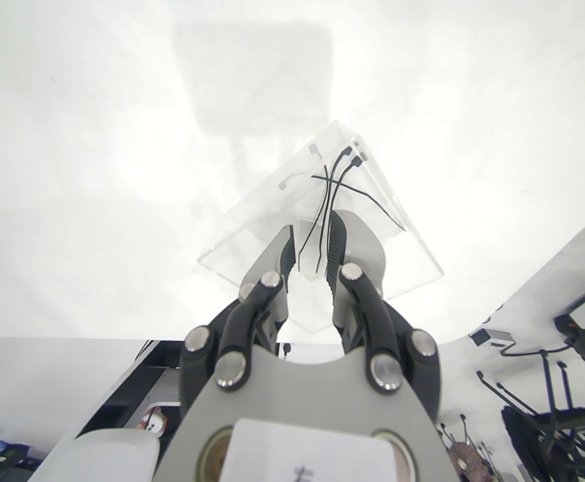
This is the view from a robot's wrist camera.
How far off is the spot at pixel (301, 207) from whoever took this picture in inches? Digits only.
5.2

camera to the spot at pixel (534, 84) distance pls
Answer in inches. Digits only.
3.9

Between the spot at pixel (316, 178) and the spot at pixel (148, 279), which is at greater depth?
spot at pixel (148, 279)

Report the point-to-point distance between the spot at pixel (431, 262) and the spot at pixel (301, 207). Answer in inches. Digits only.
4.6

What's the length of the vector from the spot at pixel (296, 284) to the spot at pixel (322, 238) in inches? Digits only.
2.2

